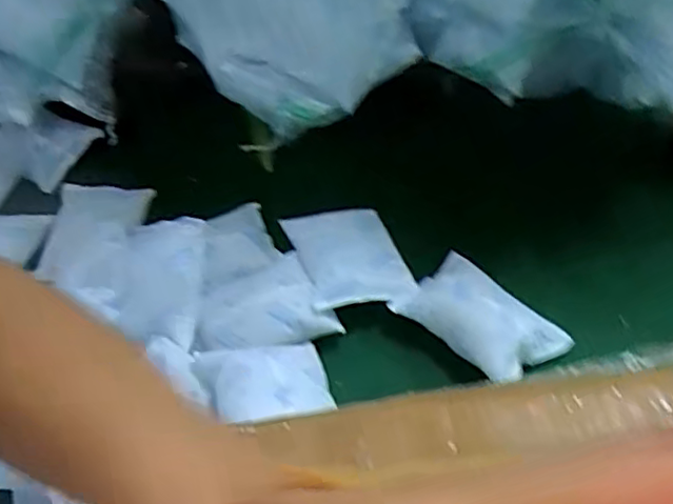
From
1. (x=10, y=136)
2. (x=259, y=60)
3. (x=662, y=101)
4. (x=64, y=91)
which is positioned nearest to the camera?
(x=662, y=101)

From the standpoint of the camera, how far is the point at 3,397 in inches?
10.53

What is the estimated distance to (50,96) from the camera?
0.845 metres

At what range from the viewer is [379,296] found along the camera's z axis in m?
0.734

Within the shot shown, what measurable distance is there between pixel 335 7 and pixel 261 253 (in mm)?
281

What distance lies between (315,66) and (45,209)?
1.298 feet

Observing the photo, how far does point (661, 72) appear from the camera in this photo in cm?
67.0

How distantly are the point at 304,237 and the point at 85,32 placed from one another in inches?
14.14

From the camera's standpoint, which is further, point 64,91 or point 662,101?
point 64,91

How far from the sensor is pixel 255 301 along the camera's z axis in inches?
28.99

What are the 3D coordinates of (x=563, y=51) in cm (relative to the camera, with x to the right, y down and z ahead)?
(23.9, -21.1, 71.3)

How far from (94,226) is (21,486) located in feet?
0.979

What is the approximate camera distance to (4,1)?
75.4 centimetres

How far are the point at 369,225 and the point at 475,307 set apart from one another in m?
0.170

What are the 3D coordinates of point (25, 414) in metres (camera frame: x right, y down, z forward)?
(-0.117, 0.061, 0.258)

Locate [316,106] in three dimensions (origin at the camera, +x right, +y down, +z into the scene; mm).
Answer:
(-22, -163, 769)

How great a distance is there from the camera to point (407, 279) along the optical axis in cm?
75.4

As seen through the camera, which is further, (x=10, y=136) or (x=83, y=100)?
(x=10, y=136)

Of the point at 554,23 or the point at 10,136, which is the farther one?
the point at 10,136

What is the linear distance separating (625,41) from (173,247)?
511 millimetres

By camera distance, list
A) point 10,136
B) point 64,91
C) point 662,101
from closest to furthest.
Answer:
point 662,101, point 64,91, point 10,136

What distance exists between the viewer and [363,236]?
2.591ft

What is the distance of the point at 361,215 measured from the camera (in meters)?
0.819
